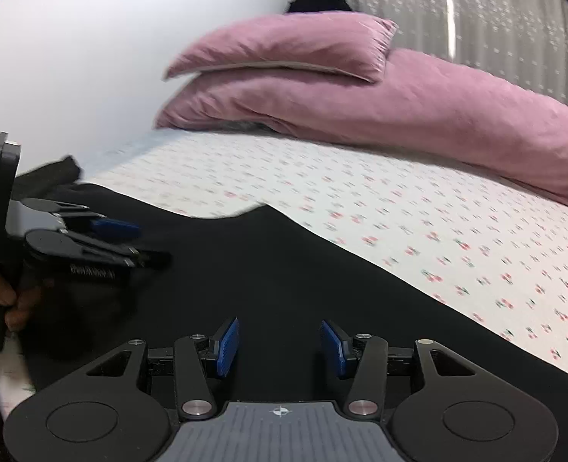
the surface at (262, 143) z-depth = 61.2 cm.
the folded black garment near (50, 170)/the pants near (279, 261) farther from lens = The folded black garment.
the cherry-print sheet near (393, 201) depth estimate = 35.9 cm.
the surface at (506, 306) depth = 18.8 cm.
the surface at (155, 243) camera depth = 25.4 cm.
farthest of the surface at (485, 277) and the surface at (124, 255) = The surface at (485, 277).
